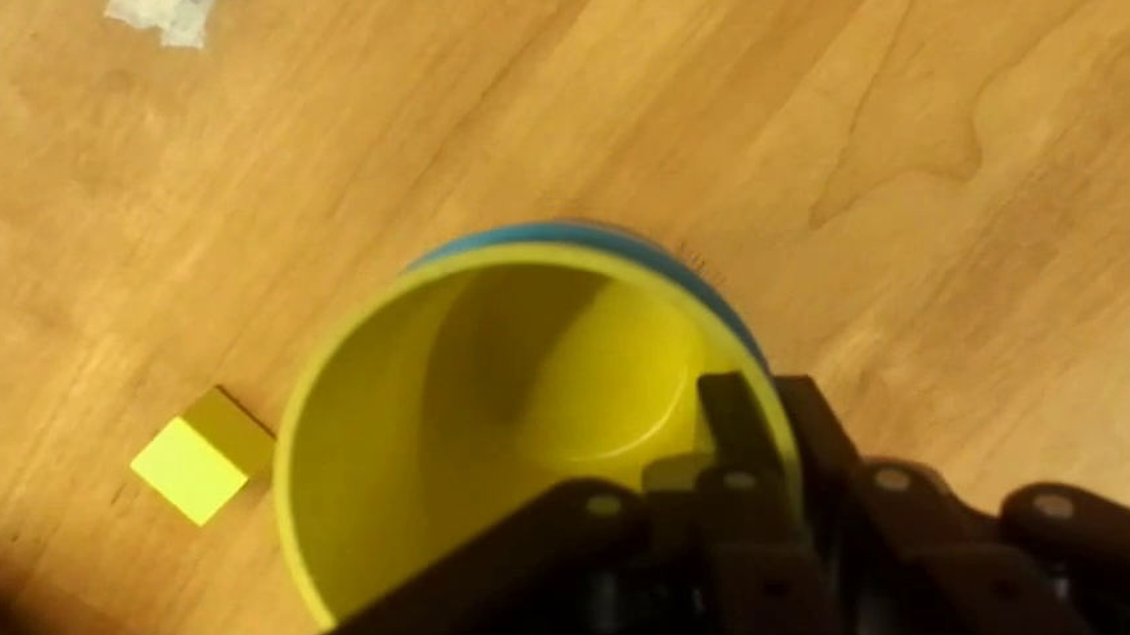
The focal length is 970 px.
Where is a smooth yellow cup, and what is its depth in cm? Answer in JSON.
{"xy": [502, 382], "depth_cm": 22.5}
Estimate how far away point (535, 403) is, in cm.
22.8
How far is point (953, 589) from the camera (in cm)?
9.8
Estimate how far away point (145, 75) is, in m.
0.34
